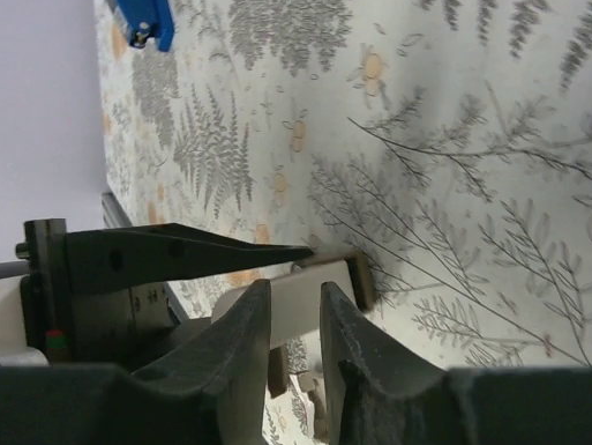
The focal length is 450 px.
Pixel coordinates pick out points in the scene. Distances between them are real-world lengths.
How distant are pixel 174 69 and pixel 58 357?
28.8 cm

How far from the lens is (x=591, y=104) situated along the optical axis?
117mm

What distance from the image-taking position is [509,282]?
14.3 cm

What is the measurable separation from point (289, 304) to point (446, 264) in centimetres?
6.3

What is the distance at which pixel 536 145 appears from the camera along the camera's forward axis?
13.0cm

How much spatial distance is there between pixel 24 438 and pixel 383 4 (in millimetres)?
181

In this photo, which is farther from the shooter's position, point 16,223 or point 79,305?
point 16,223

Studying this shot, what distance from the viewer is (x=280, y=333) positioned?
0.18 meters

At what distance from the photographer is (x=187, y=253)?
184 mm

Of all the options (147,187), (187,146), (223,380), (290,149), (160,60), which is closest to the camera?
(223,380)

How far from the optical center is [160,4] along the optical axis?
367 millimetres

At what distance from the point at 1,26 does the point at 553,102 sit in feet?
2.38

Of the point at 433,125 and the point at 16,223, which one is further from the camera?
the point at 16,223

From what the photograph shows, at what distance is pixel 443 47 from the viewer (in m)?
0.15

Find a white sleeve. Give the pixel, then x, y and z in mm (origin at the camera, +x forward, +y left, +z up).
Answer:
(301, 295), at (187, -2, -30)

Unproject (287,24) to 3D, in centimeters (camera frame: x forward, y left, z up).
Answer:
(22.9, 0.4, 9.9)

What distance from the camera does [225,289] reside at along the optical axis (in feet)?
1.16

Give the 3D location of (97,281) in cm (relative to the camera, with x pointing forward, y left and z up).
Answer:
(15.5, 6.8, -2.0)
